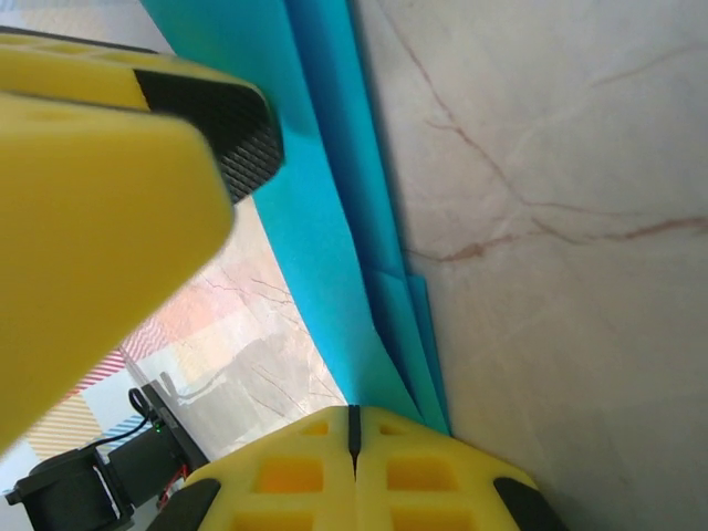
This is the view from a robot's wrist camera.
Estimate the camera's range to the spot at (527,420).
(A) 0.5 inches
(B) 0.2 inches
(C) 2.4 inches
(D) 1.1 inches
C
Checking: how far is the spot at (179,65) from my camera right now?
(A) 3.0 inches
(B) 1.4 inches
A
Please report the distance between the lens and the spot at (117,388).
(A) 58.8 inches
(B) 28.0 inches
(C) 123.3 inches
B
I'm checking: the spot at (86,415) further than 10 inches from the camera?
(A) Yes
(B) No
A
